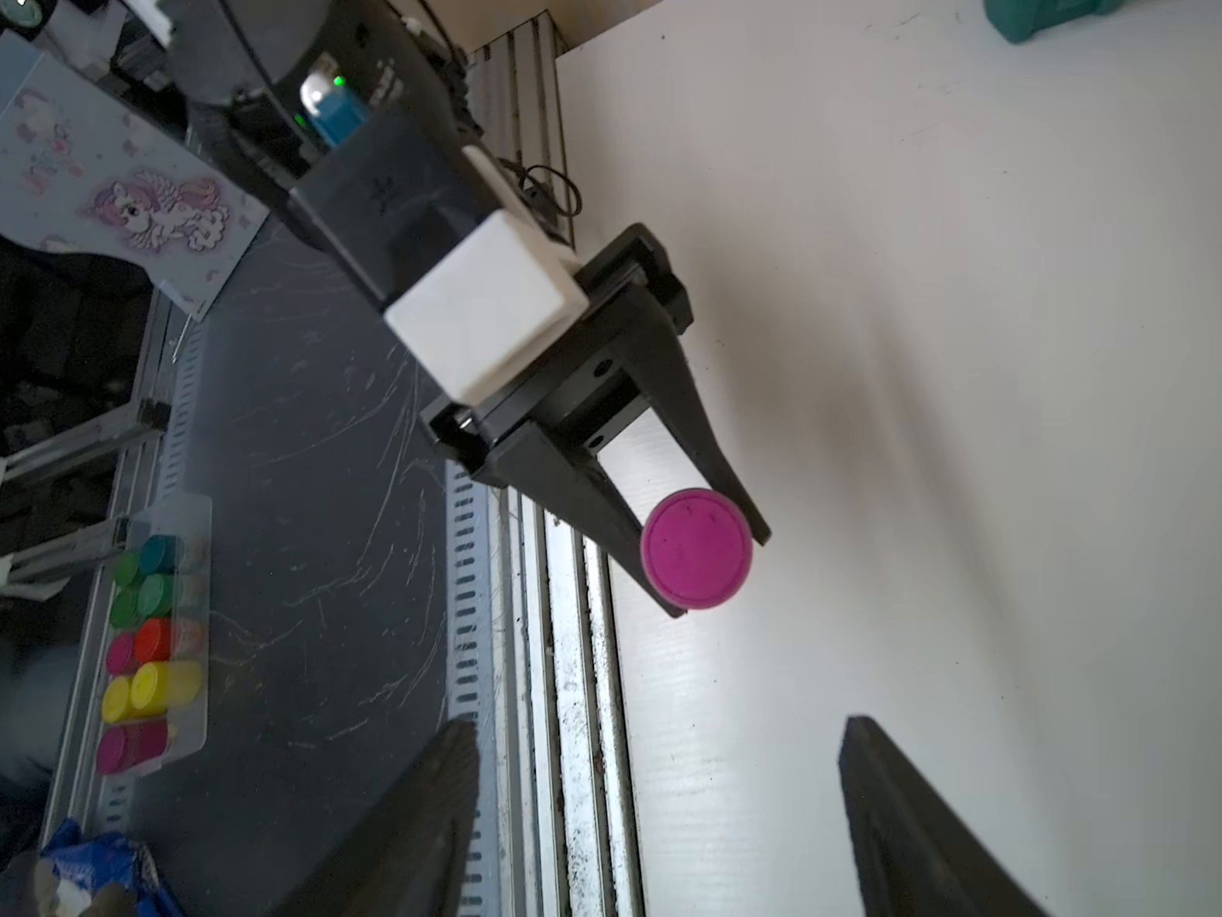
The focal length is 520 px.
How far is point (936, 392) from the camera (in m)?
0.30
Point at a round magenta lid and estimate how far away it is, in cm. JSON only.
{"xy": [694, 541], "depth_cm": 15.3}
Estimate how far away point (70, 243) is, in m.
0.49
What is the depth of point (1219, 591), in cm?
24.2
